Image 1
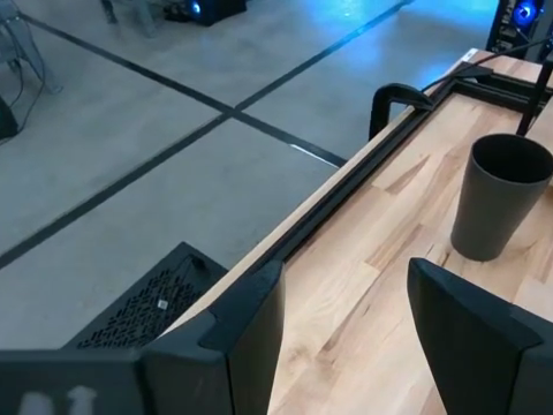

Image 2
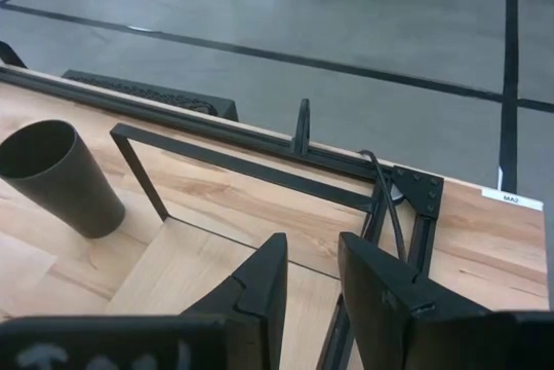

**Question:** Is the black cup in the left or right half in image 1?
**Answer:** right

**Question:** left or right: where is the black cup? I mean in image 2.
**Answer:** left

